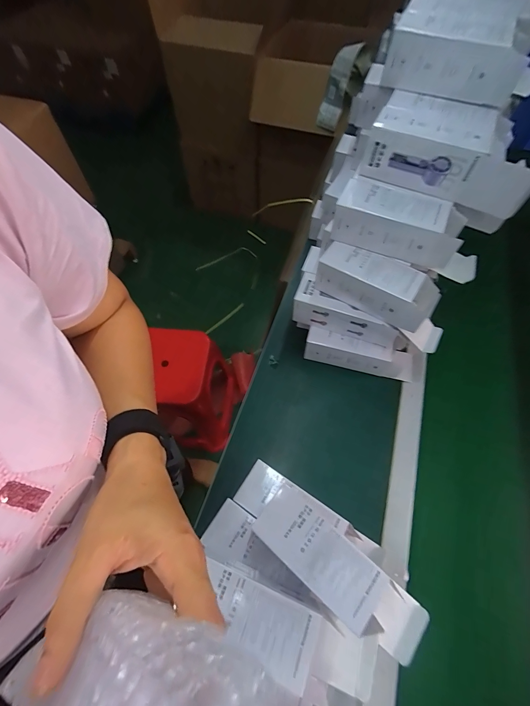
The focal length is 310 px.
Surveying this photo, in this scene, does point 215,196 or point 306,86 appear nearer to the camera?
point 306,86

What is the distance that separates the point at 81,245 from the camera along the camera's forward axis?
0.257 meters

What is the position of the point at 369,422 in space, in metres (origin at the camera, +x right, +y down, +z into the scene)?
(0.207, 0.137, 0.611)

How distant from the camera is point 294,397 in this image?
0.635m

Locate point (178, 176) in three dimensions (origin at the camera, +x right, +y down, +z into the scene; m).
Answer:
(-0.651, -1.327, 2.319)

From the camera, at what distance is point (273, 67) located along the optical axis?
45.38 inches

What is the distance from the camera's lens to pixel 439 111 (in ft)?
1.596

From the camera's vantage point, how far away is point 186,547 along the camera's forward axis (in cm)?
18.8

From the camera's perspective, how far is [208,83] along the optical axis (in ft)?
4.706

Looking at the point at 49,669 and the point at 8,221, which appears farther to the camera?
the point at 8,221

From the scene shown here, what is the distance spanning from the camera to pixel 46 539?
0.197 metres

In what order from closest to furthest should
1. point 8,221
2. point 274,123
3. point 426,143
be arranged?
point 8,221, point 426,143, point 274,123

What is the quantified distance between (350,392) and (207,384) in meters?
0.623

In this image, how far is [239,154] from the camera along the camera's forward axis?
1.673 metres

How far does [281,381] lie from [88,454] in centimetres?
46.6

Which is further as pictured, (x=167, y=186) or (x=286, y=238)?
(x=167, y=186)

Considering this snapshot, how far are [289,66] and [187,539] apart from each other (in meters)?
1.490

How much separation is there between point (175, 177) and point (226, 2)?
1.504m

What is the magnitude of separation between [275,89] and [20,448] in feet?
5.144

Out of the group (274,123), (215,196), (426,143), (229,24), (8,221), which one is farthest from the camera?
(215,196)

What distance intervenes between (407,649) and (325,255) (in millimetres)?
562

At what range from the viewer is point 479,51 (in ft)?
1.371

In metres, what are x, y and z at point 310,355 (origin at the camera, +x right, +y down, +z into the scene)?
(0.096, 0.006, 0.652)
